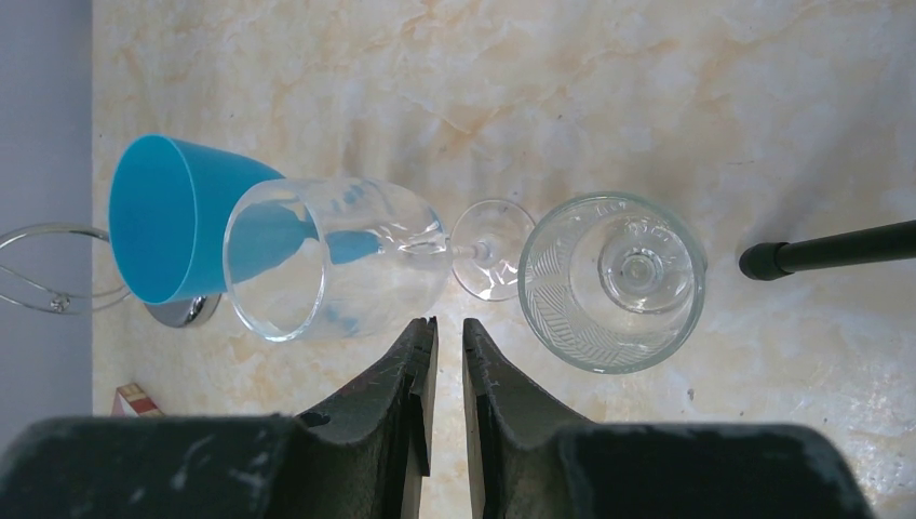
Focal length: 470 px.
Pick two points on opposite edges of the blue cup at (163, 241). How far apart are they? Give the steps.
True span ≈ 8.8 cm
Edges: (136, 295), (212, 148)
Apparent span = √((212 - 136)² + (295 - 148)²) = 165 px
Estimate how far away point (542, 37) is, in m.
0.295
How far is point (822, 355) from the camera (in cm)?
23.0
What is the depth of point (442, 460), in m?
0.349
